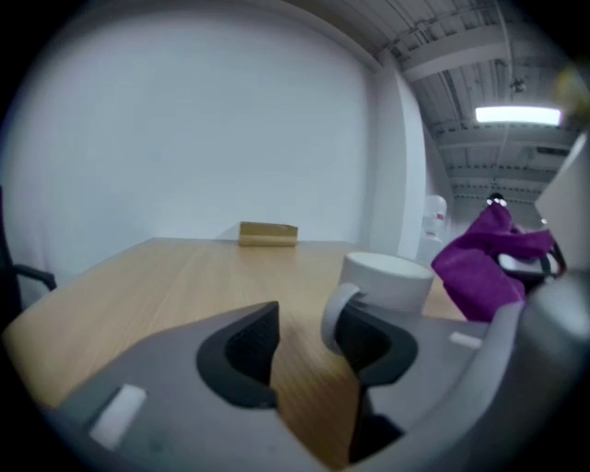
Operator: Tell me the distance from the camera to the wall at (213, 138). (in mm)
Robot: It's about 435 millimetres away.
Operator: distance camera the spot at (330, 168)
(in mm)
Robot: About 732 millimetres.
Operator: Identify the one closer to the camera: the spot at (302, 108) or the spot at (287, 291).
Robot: That's the spot at (287, 291).
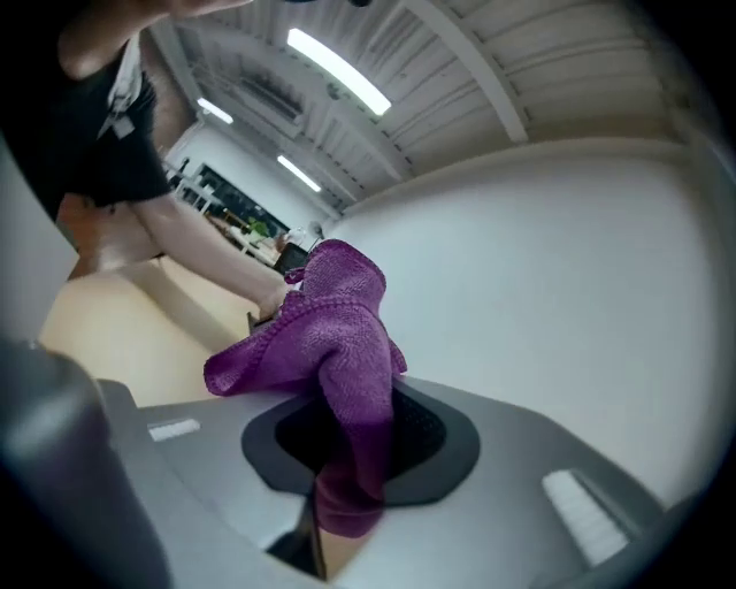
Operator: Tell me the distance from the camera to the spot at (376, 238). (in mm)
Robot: It's about 1906 millimetres away.
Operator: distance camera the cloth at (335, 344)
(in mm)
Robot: About 74 millimetres.
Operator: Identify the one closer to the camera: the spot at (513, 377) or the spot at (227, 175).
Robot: That's the spot at (513, 377).
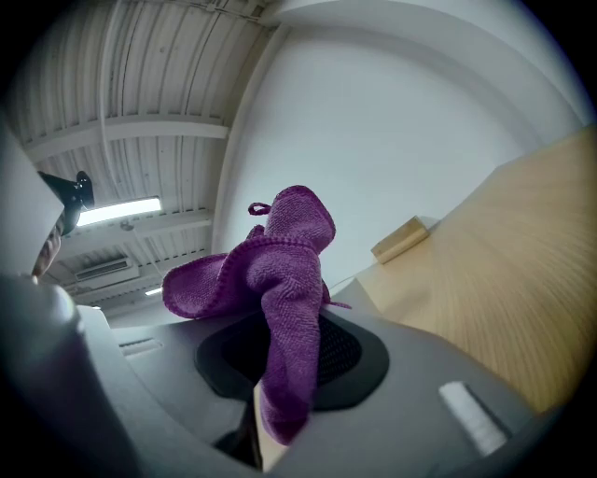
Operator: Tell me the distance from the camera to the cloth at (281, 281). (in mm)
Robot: It's about 73 millimetres away.
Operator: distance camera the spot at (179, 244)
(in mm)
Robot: About 2594 millimetres.
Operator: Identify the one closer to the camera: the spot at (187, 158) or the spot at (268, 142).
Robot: That's the spot at (268, 142).
